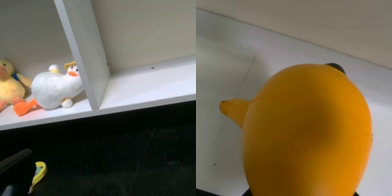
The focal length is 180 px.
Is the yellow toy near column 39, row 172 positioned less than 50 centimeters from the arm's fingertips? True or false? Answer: true
